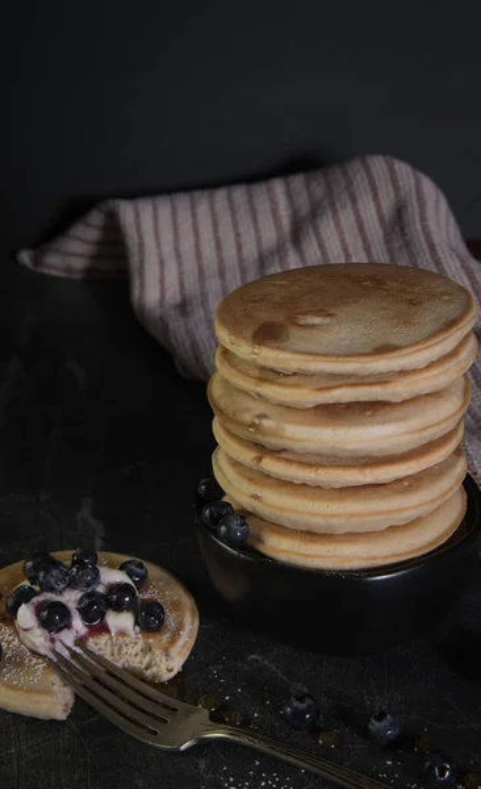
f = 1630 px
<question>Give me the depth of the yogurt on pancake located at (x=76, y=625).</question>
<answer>Looks like 68.9 centimetres.</answer>
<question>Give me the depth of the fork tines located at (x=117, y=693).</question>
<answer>Looks like 66.1 centimetres.</answer>
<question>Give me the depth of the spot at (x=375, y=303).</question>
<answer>Looks like 66.4 centimetres.</answer>
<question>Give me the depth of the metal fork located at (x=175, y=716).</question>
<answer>Looks like 65.0 centimetres.</answer>
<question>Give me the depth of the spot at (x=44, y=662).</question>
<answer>Looks like 68.2 centimetres.</answer>
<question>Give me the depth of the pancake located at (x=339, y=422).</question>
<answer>Looks like 63.1 centimetres.</answer>
